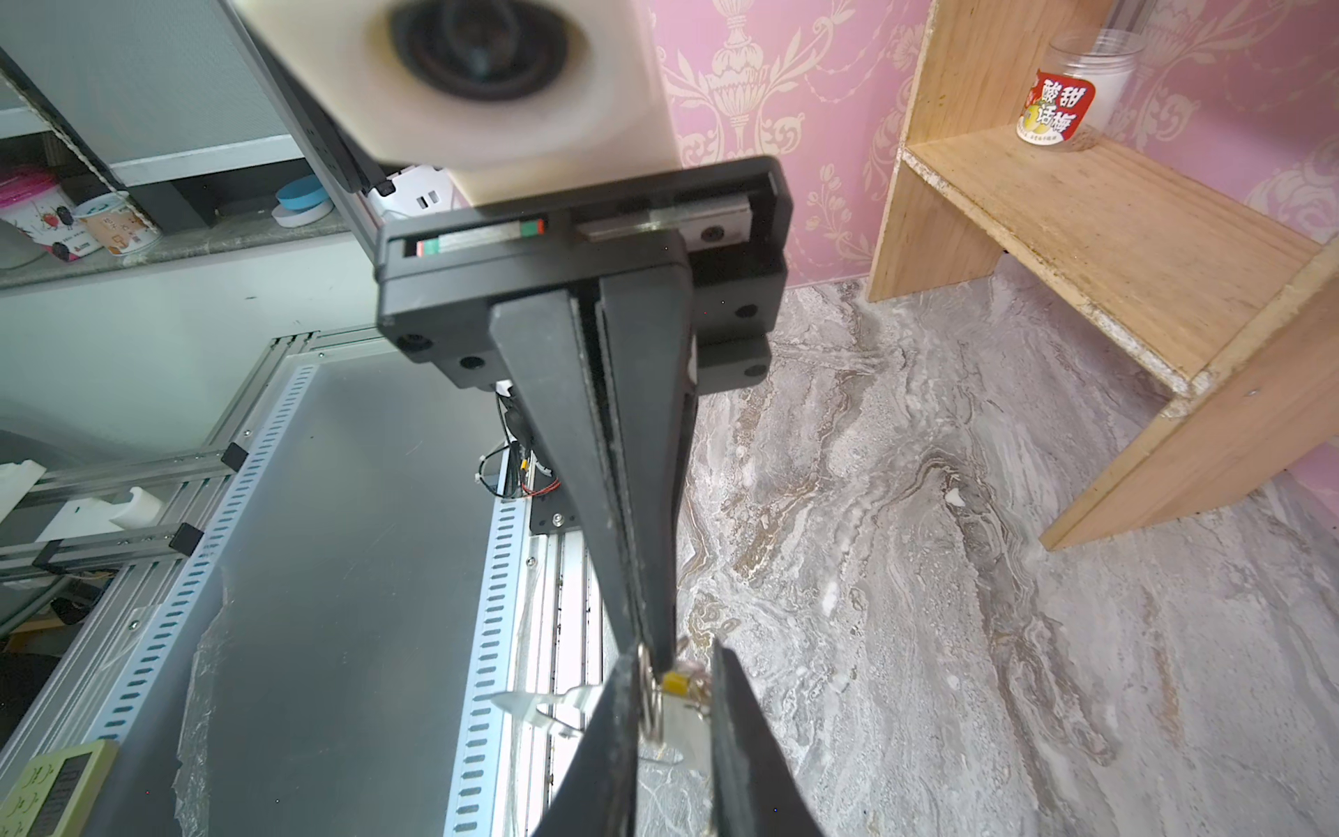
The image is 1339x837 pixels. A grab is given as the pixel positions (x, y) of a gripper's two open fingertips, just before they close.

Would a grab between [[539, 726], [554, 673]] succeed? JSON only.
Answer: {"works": true}

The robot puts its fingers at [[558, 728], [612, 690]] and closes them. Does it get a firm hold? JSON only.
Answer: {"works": true}

